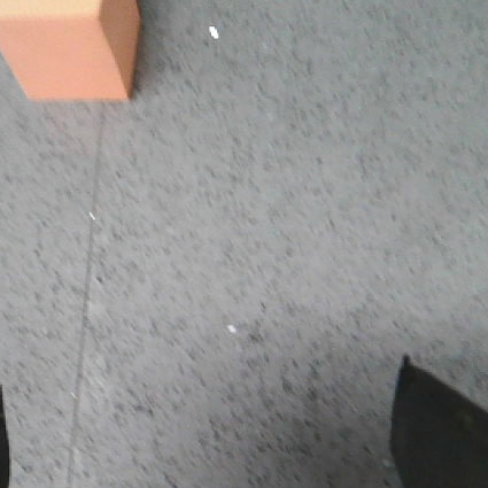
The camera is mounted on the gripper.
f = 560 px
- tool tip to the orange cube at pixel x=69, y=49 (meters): 0.233
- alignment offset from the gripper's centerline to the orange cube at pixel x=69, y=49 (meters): left by 0.066, then up by 0.070
